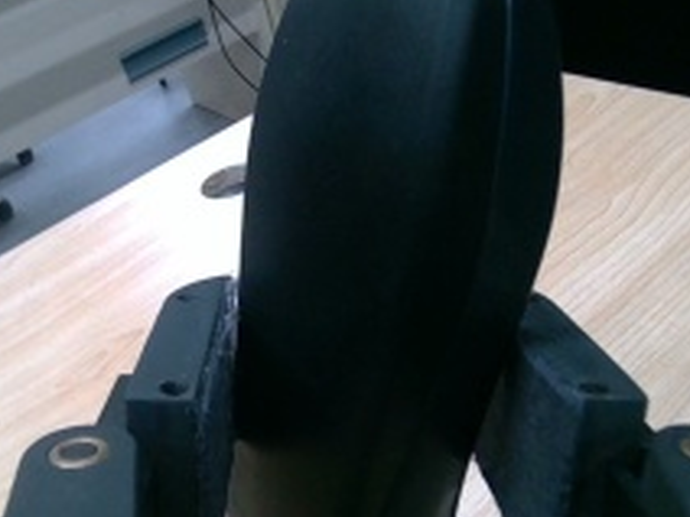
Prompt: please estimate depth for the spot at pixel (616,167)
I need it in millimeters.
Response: The spot at pixel (616,167) sits about 466 mm away.

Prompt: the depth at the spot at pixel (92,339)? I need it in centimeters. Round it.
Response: Looks like 43 cm.

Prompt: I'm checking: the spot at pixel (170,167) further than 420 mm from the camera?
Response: Yes.

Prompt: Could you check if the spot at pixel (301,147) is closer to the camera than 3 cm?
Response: No.

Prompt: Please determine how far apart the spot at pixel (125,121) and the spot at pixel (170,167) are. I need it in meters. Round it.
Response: Looks like 1.78 m.

